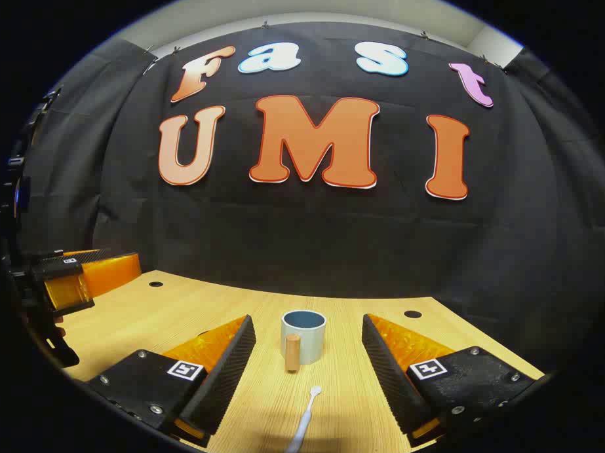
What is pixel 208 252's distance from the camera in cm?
64.3

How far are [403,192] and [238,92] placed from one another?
2.047 feet

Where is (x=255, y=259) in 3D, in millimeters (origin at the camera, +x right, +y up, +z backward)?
(-143, -115, -628)

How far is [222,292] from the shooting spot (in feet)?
1.866

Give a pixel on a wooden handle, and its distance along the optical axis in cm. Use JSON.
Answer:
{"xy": [292, 353], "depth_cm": 24.0}

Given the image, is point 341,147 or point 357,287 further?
point 357,287

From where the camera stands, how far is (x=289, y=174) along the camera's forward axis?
56.2 centimetres

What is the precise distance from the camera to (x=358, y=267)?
1.967 ft

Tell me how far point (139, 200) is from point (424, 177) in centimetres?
102.0

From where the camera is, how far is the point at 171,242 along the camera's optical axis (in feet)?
2.154

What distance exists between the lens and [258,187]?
1.906ft

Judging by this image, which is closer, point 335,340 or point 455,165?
point 335,340

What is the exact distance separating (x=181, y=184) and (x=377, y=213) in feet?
2.068

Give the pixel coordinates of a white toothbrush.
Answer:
(305, 420)

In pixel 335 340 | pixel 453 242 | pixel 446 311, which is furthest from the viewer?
pixel 453 242

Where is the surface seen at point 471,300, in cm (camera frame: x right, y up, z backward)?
(62.9, -31.0, -54.3)

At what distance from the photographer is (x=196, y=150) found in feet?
1.893

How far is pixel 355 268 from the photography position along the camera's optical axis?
0.601 meters

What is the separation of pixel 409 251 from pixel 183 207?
740 mm
